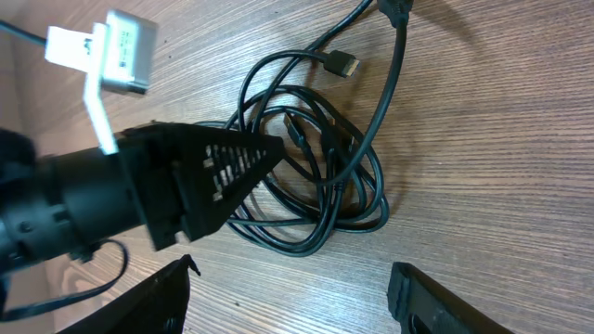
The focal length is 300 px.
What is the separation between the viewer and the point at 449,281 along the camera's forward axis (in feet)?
0.68

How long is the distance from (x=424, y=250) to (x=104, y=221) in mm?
207

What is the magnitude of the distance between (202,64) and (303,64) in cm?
13.4

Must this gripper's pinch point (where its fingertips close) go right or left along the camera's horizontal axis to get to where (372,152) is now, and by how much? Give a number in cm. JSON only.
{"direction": "right", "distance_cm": 5.7}

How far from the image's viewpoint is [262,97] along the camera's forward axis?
27.9 cm

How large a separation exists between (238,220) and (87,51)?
0.635 feet

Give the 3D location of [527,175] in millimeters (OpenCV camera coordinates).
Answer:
(139, 6, 177)

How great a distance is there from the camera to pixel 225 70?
0.31m

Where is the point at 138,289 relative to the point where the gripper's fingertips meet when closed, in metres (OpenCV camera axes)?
(-0.037, -0.005, -0.024)

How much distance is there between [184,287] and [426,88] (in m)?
0.19

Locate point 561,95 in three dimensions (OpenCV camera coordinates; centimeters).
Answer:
(14.8, -3.9, 16.4)

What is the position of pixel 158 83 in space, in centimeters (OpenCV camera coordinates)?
(-17.5, -10.6, 38.6)

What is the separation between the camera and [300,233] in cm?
27.9

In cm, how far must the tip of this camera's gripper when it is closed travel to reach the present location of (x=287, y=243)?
19.0

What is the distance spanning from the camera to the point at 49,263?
74.0 centimetres

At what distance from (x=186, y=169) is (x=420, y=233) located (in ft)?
0.54

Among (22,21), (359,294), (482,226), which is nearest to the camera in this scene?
(482,226)

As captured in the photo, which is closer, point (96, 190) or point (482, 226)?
point (96, 190)

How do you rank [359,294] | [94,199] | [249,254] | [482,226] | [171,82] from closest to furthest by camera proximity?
1. [94,199]
2. [482,226]
3. [359,294]
4. [249,254]
5. [171,82]

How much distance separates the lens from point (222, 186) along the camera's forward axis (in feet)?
0.59

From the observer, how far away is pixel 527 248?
0.18 meters

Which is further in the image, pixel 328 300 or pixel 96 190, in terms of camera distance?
pixel 328 300

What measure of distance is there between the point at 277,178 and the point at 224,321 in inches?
7.95

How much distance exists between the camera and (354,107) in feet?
0.77

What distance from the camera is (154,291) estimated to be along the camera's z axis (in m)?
0.07

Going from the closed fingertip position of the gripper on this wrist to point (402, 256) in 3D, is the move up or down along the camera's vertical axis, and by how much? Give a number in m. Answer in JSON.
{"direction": "down", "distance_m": 0.033}

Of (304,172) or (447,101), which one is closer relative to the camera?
(447,101)
